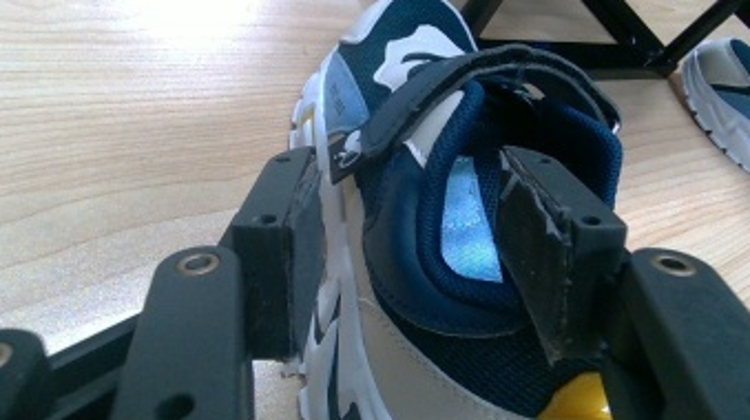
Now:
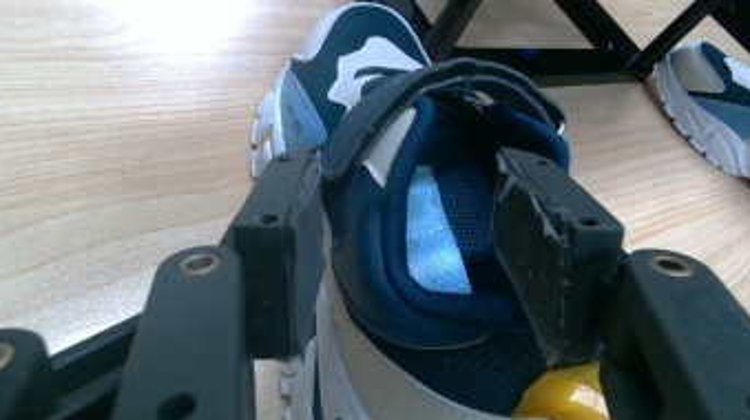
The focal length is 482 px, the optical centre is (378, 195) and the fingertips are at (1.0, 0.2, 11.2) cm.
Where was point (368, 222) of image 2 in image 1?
[404, 202]
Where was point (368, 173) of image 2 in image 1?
[409, 152]
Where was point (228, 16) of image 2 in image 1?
[245, 2]
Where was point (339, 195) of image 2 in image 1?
[376, 174]
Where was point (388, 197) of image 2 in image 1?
[427, 178]
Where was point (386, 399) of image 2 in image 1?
[407, 388]
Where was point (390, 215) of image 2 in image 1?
[428, 196]
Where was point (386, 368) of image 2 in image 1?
[408, 354]
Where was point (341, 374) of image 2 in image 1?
[361, 360]
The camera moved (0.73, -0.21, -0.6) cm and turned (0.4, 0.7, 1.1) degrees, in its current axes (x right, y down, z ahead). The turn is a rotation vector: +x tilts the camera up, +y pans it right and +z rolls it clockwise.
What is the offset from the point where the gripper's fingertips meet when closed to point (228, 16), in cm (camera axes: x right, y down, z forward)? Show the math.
Match in image 1: (245, 2)
Lens distortion: small
Corrected for the turn = (245, 2) rotated by (-0.4, -0.7, -1.1) degrees = (235, 8)
Parallax in y = 8 - 16 = -8 px, too small to triangulate
Estimated depth ≈ 26.4 cm
Right of the camera = (x - centre x) · depth / focal length = (228 - 378) · 26.4 / 482 = -8.2 cm
Down from the camera = (y - centre y) · depth / focal length = (16 - 195) · 26.4 / 482 = -9.8 cm
From the fingertips = (right, down, depth) - fingertips = (-8.2, -9.8, 26.4) - (1.0, 0.2, 11.2) = (-9.2, -10.0, 15.2) cm
Between the fingers? no
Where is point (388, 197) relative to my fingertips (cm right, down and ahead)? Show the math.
Match in image 1: (427, 178)
Lens distortion: small
Corrected for the turn = (427, 178) rotated by (-0.4, -0.7, -1.1) degrees = (421, 181)
Parallax in x = 421 - 388 = 33 px
Pixels from centre = 421 - 378 = 43 px
Depth = (focal length · move right - pixels from centre · move ahead) / parallax = (482 · 0.73 - 43 · (-0.6)) / 33 = (351.86 - (-25.8)) / 33 = 377.66 / 33 = 11.4 cm
Right of the camera = (x - centre x) · depth / focal length = (388 - 378) · 11.4 / 482 = 0.2 cm
Down from the camera = (y - centre y) · depth / focal length = (197 - 195) · 11.4 / 482 = 0.0 cm
From the fingertips = (right, down, depth) - fingertips = (0.2, 0.0, 11.4) - (1.0, 0.2, 11.2) = (-0.8, -0.2, 0.2) cm
Between the fingers? yes
